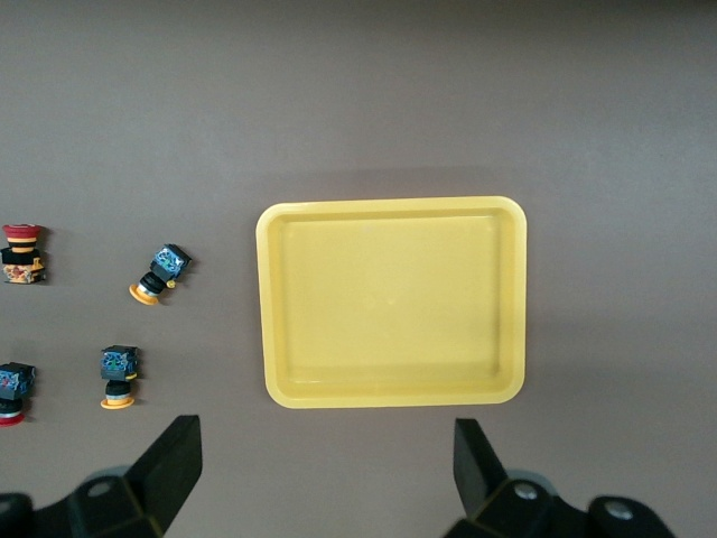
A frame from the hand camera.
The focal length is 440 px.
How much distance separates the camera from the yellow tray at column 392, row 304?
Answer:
around 574 millimeters
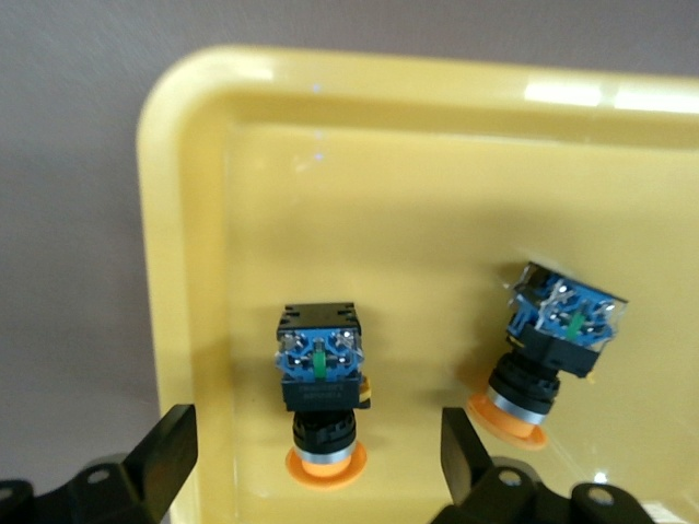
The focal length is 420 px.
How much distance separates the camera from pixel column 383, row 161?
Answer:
around 183 millimeters
